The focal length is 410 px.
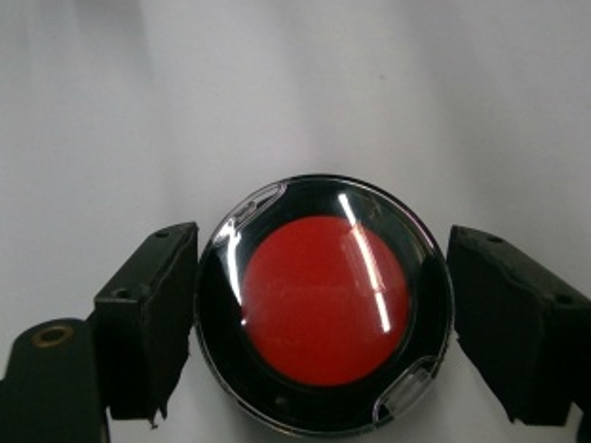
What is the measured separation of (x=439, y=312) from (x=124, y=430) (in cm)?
7.3

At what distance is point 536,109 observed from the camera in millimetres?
134

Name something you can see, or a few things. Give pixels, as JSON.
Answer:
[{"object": "clear lid", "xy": [325, 301]}]

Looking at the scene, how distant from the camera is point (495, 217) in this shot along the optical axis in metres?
0.12

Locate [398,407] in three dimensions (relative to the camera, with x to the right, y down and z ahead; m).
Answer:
(0.019, 0.035, 0.078)

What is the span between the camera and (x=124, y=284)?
2.64 inches

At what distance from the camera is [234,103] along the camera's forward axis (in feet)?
0.43

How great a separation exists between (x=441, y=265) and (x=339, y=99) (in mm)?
69

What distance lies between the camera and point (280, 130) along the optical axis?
5.11 inches

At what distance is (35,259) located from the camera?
0.12m

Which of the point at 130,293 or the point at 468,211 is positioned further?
the point at 468,211

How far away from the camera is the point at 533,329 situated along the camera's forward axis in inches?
2.66

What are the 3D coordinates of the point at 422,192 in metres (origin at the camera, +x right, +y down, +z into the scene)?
(0.038, -0.009, 0.125)

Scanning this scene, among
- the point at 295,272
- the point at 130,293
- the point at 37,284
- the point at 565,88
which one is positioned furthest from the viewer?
the point at 565,88

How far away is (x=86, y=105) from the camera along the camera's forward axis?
0.431 feet

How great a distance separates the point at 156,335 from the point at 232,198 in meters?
0.06

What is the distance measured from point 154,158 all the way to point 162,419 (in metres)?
0.07
